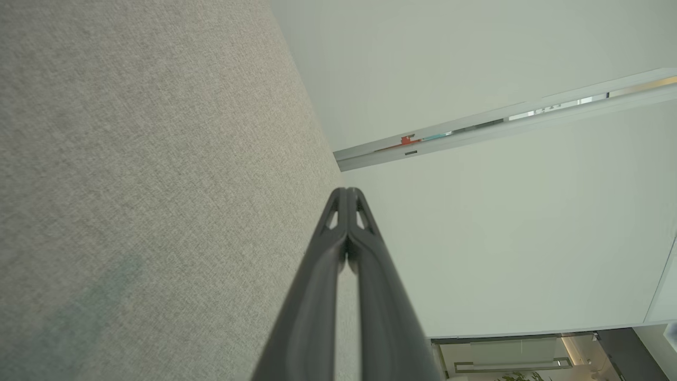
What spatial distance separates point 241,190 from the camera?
214 millimetres

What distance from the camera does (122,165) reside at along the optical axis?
0.136 m

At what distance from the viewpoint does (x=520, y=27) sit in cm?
55.7

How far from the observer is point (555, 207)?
0.763 metres

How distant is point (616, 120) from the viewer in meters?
0.613

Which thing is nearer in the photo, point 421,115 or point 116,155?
point 116,155

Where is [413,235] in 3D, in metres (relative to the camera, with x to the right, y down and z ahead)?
(0.268, 0.192, 0.915)

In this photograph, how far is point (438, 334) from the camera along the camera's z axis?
116.7 centimetres

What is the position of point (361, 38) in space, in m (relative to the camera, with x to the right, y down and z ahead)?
(0.057, -0.351, 0.628)

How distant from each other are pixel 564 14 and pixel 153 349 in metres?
0.844

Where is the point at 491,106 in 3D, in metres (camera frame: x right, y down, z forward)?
(0.395, -0.192, 0.654)

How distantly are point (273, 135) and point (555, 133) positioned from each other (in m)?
0.751

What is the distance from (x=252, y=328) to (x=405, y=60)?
648 mm

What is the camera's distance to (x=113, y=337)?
120 millimetres

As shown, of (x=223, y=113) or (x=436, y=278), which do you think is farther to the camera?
(x=436, y=278)

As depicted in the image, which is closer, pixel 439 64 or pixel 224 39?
pixel 224 39

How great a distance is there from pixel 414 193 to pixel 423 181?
50 millimetres

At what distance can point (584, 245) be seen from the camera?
2.648 feet

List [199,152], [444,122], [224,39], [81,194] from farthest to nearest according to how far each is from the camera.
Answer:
1. [444,122]
2. [224,39]
3. [199,152]
4. [81,194]

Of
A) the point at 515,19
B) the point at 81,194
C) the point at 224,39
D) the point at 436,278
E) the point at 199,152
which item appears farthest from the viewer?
the point at 436,278

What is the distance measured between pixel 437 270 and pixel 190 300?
0.985 metres

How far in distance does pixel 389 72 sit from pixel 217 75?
53.2 cm

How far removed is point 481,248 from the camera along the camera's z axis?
89.1cm
